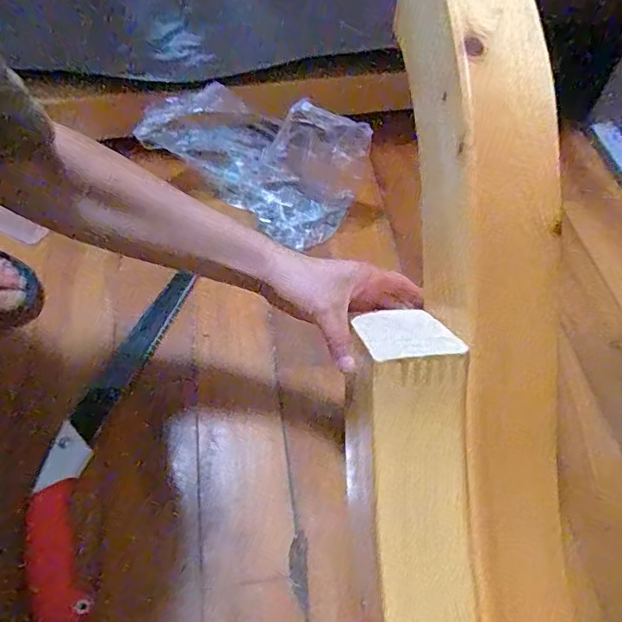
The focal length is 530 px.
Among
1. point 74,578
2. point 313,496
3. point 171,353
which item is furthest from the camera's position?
point 171,353

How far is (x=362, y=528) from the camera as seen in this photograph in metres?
0.501

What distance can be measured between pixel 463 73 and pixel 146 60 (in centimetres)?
46.9

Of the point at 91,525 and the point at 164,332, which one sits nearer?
the point at 91,525

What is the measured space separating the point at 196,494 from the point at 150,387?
0.130 m

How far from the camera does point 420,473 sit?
38.2cm

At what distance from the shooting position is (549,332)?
2.113 ft

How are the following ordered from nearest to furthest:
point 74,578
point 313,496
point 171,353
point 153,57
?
point 74,578 → point 313,496 → point 171,353 → point 153,57

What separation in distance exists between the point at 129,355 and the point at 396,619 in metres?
0.391

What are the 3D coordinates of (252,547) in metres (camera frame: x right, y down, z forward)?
(-0.055, 0.223, 0.499)

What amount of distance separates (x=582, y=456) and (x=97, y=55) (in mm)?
771

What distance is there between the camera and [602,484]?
1.941ft

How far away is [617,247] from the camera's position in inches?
29.72

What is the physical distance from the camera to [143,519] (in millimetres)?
499

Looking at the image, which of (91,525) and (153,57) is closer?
(91,525)

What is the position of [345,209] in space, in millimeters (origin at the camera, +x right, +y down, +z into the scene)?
(47, -136, 710)

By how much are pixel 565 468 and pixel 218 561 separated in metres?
0.404

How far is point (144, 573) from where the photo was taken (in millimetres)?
472

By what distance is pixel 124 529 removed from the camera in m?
0.490

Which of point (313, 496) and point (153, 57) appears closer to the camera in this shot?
point (313, 496)

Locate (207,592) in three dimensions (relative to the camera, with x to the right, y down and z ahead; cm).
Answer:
(-9.3, 25.1, 47.2)

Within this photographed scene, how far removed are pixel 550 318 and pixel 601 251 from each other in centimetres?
19.8

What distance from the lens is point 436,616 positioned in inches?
14.32
